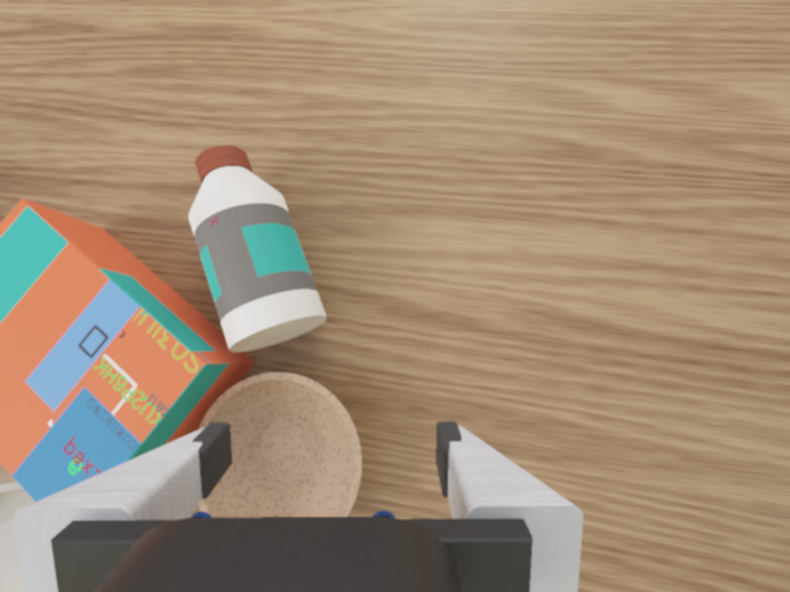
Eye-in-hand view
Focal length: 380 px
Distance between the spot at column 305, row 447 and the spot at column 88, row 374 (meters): 0.117 m
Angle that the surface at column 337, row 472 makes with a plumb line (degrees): 48°
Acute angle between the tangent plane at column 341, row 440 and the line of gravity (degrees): 45°
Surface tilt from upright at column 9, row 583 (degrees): 90°
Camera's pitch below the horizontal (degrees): 80°
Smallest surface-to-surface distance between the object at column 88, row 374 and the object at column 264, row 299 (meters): 0.005 m
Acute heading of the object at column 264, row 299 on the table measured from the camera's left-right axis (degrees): 68°
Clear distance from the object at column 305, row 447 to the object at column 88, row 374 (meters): 0.006 m
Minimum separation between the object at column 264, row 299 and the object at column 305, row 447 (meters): 0.016 m
